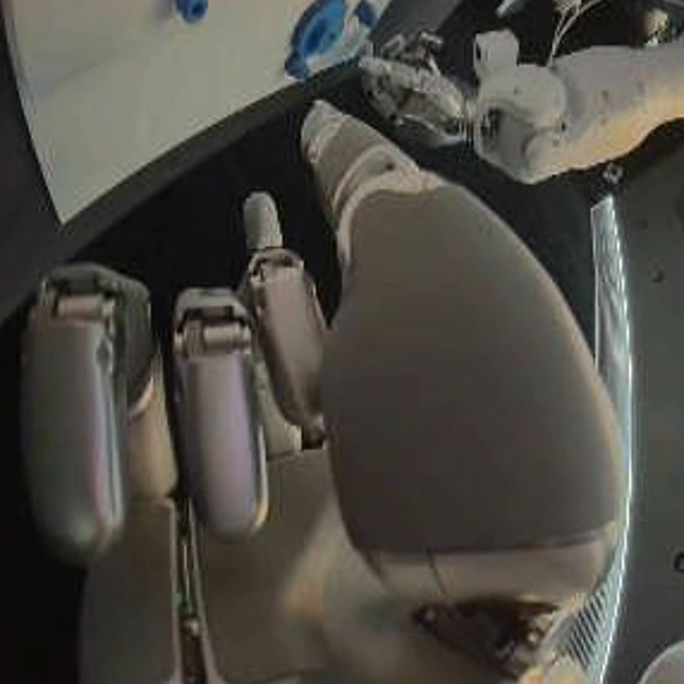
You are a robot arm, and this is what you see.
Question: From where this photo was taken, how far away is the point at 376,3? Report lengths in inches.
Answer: around 10.8 inches

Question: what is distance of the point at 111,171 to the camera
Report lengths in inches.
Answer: around 6.9 inches

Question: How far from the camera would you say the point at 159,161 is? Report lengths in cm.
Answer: around 22.0 centimetres

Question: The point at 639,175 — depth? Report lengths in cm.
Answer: around 161.3 centimetres

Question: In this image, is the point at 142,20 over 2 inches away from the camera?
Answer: yes

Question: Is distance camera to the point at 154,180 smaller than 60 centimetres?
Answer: yes

